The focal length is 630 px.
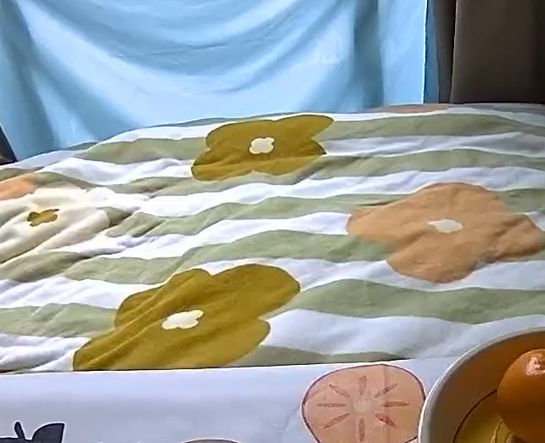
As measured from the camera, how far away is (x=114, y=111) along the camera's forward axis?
1.685m

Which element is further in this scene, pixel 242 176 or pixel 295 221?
pixel 242 176

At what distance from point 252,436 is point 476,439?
140 mm

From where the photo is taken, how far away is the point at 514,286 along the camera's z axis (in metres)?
0.789

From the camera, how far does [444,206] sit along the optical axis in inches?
38.62

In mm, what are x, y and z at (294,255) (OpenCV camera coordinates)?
(31, 49, 900)

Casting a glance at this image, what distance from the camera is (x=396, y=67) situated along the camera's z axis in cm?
163.2

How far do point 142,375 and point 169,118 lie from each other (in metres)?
1.307

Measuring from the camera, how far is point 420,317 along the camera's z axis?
749 mm

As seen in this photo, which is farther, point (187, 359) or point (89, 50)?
point (89, 50)

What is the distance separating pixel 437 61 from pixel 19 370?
1214 mm

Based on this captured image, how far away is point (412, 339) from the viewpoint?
715 millimetres

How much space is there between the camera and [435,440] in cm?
32.7

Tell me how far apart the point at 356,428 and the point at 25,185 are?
41.02 inches

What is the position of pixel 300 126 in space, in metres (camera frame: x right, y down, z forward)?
(0.057, -0.198, 1.301)

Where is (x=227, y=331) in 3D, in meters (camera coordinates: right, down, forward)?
(-0.054, 0.132, 0.758)

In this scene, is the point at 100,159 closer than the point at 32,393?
No

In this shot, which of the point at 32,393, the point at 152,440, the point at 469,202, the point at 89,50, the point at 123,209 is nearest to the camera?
the point at 152,440

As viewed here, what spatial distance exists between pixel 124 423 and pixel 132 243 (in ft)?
2.146

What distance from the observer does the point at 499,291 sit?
2.570 feet

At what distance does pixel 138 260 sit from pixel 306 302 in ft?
1.056

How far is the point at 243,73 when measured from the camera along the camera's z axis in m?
1.639

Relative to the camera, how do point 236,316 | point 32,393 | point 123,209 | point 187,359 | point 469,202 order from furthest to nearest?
point 123,209 → point 469,202 → point 236,316 → point 187,359 → point 32,393
